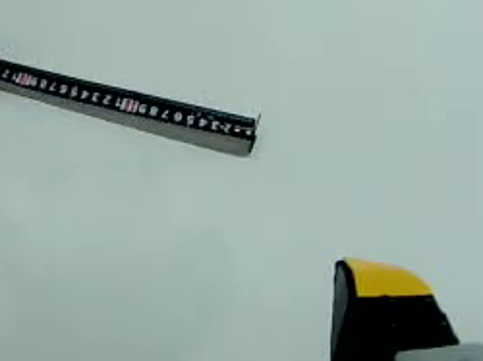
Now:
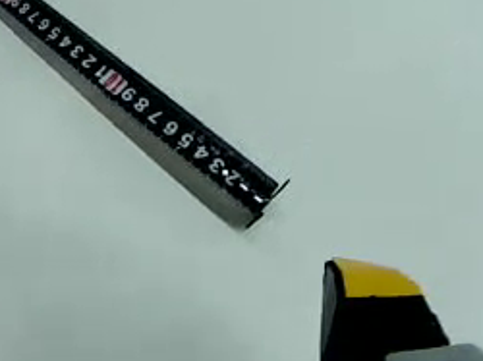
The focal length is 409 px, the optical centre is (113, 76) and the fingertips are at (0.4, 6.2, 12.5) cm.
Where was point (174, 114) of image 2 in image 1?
[176, 108]
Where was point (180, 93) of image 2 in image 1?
[171, 96]
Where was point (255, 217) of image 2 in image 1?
[252, 142]
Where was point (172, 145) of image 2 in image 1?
[185, 125]
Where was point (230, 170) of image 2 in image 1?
[224, 124]
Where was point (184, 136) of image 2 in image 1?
[188, 117]
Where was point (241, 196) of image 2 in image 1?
[238, 135]
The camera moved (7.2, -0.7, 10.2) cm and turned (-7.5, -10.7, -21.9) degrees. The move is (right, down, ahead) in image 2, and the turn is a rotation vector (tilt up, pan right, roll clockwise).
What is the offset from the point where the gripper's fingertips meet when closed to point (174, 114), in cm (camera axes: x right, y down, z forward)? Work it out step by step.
Match in image 1: (176, 108)
Lens distortion: small
With the camera's turn undone = (176, 108) rotated by (7.5, 10.7, 21.9) degrees = (248, 93)
Disparity in x = 248 - 174 = 74 px
Pixels from centre = 248 - 113 = 135 px
Depth = (focal length * move right - pixels from centre * move ahead) / disparity = (409 * 7.2 - 135 * 10.2) / 74 = (2944.8 - 1377) / 74 = 1567.8 / 74 = 21.2 cm
Right of the camera = (x - centre x) * depth / focal length = (174 - 113) * 21.2 / 409 = 3.2 cm
Down from the camera = (y - centre y) * depth / focal length = (114 - 76) * 21.2 / 409 = 2.0 cm
Offset = (right, down, depth) - fingertips = (3.2, 2.0, 21.2) - (0.4, 6.2, 12.5) = (2.8, -4.2, 8.7) cm
Between the fingers? no
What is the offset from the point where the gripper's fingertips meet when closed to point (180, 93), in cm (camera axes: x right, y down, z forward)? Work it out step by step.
Match in image 1: (171, 96)
Lens distortion: small
With the camera's turn undone = (171, 96) rotated by (7.5, 10.7, 21.9) degrees = (248, 79)
Disparity in x = 248 - 180 = 68 px
Pixels from centre = 248 - 113 = 135 px
Depth = (focal length * move right - pixels from centre * move ahead) / disparity = (409 * 7.2 - 135 * 10.2) / 68 = (2944.8 - 1377) / 68 = 1567.8 / 68 = 23.1 cm
Right of the camera = (x - centre x) * depth / focal length = (180 - 113) * 23.1 / 409 = 3.8 cm
Down from the camera = (y - centre y) * depth / focal length = (93 - 76) * 23.1 / 409 = 1.0 cm
Offset = (right, down, depth) - fingertips = (3.8, 1.0, 23.1) - (0.4, 6.2, 12.5) = (3.4, -5.2, 10.6) cm
Between the fingers? no
